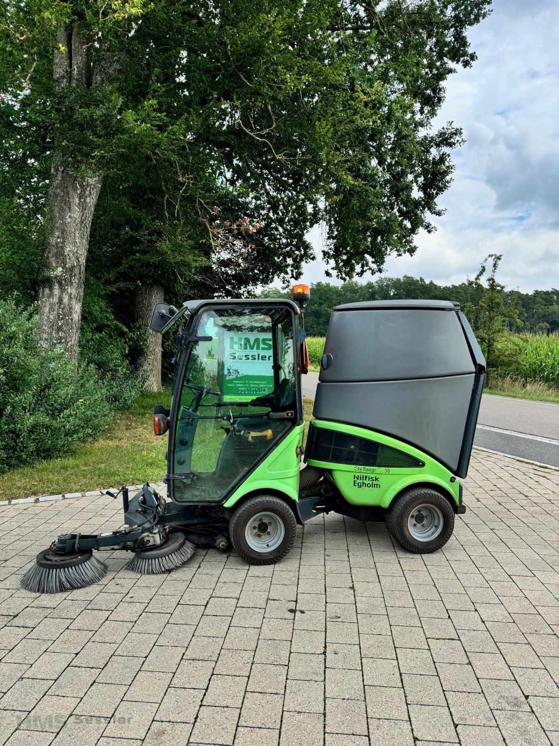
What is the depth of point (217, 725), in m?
2.529
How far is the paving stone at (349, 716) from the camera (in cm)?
259.8
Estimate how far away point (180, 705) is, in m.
2.678
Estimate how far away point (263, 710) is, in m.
2.635
